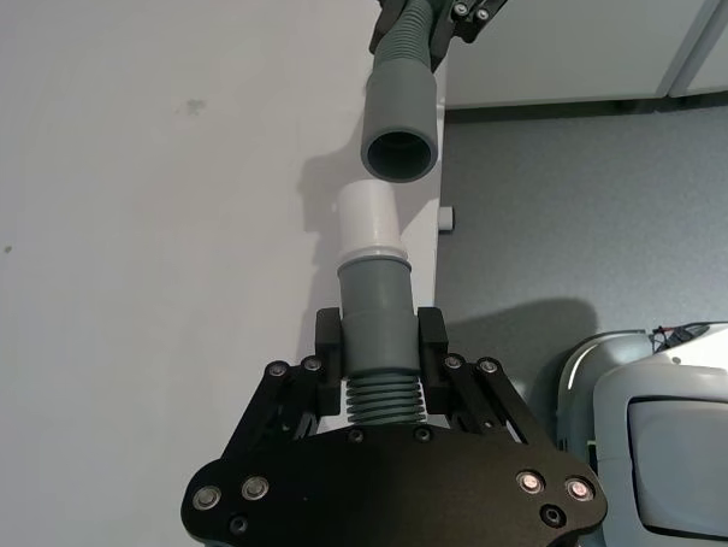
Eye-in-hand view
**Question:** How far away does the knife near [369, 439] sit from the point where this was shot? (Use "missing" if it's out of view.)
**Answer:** missing

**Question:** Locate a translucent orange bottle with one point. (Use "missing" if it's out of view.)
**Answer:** missing

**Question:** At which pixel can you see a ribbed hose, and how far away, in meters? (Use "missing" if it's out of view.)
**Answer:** [382, 396], 0.156 meters

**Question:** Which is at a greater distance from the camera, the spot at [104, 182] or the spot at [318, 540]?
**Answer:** the spot at [104, 182]

